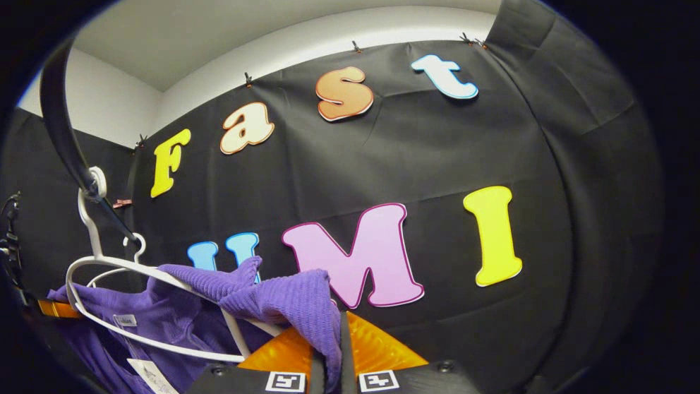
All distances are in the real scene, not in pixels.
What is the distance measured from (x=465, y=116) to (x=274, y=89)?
696mm

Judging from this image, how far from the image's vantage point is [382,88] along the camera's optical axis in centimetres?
66.6

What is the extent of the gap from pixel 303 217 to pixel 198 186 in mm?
451

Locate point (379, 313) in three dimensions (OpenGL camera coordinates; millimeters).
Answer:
(80, -320, -485)

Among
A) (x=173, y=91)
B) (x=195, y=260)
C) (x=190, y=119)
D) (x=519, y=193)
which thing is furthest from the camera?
(x=173, y=91)

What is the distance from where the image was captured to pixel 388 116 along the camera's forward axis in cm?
63.1

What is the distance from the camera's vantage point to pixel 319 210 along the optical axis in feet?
1.919

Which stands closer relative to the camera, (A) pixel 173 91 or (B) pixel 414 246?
(B) pixel 414 246

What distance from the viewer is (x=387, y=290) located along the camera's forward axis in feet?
1.615

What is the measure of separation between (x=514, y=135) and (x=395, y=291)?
0.621 metres

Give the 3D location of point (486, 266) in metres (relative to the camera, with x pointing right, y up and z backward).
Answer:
(0.343, -0.187, -0.462)

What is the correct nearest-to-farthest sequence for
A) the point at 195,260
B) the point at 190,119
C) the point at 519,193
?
the point at 519,193 → the point at 195,260 → the point at 190,119

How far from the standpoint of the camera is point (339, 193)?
1.928 ft

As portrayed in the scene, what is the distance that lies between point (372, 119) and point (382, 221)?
1.122 feet

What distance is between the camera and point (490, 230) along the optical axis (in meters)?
0.483

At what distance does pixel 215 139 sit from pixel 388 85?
671 millimetres

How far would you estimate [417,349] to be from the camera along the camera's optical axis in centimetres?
44.1

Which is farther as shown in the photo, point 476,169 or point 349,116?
point 349,116

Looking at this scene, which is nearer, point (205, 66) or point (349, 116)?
point (349, 116)

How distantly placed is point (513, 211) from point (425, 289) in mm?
325

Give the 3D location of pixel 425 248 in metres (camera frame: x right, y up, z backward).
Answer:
(0.180, -0.135, -0.504)

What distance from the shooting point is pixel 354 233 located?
1.785 feet

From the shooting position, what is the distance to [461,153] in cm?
55.7
